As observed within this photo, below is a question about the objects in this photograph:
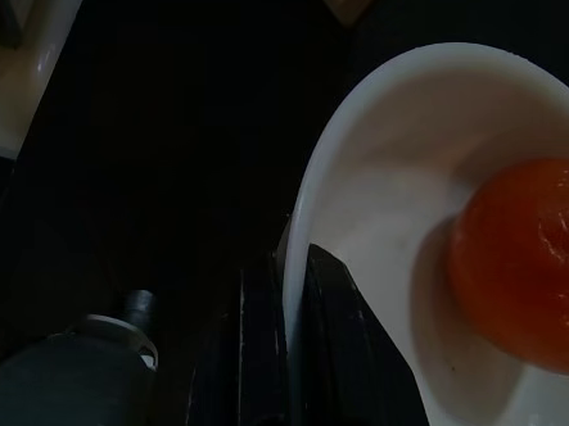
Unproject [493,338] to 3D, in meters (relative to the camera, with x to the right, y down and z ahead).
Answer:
(0.054, 0.032, 0.140)

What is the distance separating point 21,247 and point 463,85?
578 millimetres

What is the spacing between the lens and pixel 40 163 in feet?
1.97

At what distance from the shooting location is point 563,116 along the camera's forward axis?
144mm

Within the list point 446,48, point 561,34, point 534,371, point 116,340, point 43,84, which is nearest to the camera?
point 446,48

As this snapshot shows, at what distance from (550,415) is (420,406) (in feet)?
0.36

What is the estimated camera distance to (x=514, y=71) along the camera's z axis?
133mm

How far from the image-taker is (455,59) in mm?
123

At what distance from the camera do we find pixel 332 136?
3.84 inches

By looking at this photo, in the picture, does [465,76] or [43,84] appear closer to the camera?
[465,76]

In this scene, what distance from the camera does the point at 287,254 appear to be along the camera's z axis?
0.288 feet

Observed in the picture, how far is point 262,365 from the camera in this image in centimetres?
7.1

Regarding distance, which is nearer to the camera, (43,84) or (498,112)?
(498,112)

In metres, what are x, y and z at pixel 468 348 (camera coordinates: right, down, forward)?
(0.052, 0.039, 0.156)

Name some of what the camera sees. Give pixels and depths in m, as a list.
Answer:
- white plate (407, 136): 0.140 m
- orange fruit (549, 266): 0.126 m

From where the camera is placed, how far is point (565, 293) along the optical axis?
0.12m

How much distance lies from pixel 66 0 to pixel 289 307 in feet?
2.27

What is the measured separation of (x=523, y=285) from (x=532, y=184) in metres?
0.03
